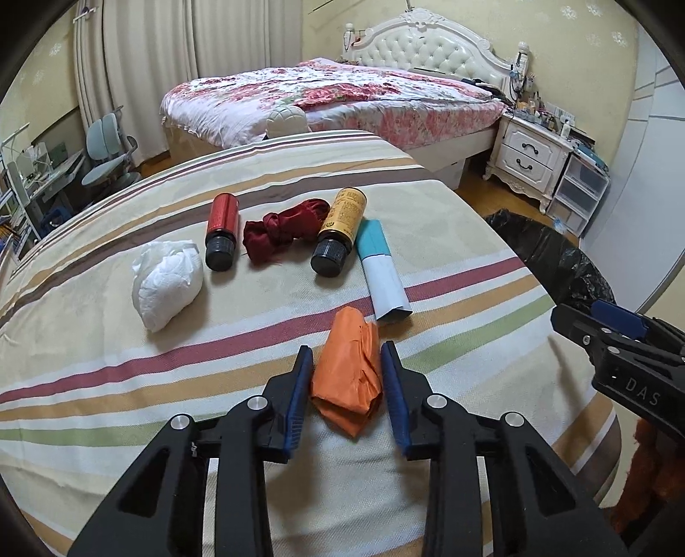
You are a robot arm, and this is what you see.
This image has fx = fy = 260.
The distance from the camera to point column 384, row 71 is 132.0 centimetres.
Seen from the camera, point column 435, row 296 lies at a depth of 15.3 centimetres.
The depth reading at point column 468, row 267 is 17.2 centimetres.
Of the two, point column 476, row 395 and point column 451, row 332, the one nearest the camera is point column 476, row 395.
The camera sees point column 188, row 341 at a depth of 12.8 centimetres.
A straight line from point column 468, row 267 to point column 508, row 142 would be 178.0 centimetres long.
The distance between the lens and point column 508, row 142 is 130.3 centimetres.
